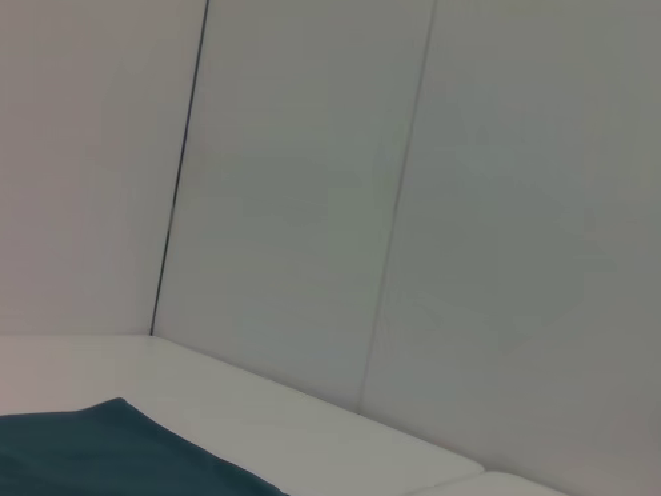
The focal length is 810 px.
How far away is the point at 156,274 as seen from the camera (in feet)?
4.04

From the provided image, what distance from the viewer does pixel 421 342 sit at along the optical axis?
38.33 inches

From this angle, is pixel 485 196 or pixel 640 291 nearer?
pixel 640 291

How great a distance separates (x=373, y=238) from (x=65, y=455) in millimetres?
483

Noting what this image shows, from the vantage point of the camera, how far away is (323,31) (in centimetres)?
109.2

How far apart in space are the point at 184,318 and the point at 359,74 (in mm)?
444

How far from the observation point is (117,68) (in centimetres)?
111.2

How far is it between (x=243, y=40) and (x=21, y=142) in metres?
0.34

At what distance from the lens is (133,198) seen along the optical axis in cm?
117.4

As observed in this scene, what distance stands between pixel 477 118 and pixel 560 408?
34.1cm

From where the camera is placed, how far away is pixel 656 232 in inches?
32.33

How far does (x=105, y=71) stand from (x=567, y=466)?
760 millimetres

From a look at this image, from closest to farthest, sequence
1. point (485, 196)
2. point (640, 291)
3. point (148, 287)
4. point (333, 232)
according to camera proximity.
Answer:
point (640, 291) < point (485, 196) < point (333, 232) < point (148, 287)

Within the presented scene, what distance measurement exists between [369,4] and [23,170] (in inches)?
19.29

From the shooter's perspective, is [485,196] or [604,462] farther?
[485,196]

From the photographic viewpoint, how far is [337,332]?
1.05m

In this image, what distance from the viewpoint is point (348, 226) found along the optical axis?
3.443 ft

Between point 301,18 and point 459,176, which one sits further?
point 301,18

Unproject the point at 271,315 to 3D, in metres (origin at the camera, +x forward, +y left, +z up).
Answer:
(1.115, 0.082, -0.093)

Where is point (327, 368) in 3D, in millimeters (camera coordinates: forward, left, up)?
(1055, 4, -157)

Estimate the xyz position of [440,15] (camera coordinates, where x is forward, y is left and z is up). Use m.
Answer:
(0.991, -0.133, 0.281)

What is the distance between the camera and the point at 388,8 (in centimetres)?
103.5

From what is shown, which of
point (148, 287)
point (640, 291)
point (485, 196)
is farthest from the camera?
point (148, 287)
